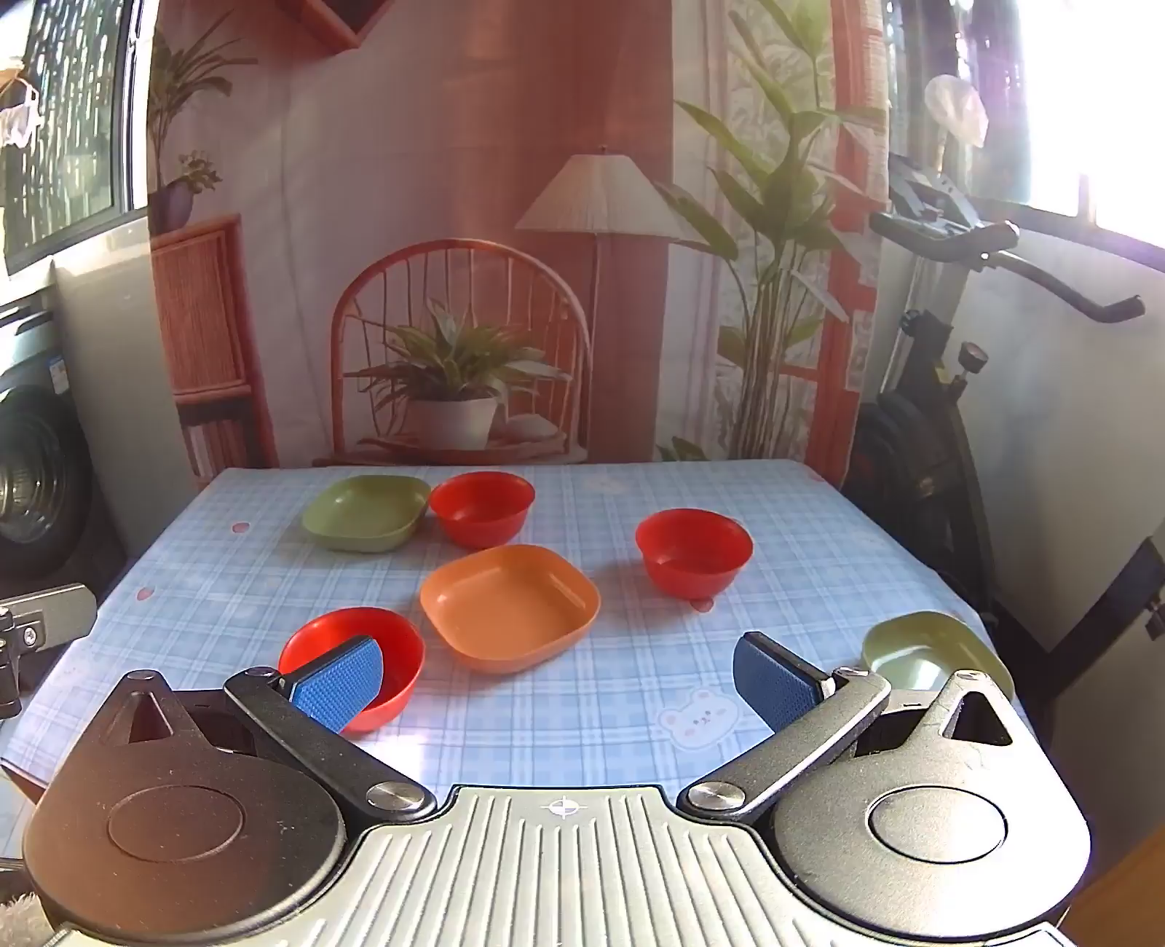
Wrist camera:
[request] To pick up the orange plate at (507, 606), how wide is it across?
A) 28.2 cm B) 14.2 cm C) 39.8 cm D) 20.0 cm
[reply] B) 14.2 cm
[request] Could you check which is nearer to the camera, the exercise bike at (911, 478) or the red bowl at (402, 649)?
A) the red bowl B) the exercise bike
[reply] A) the red bowl
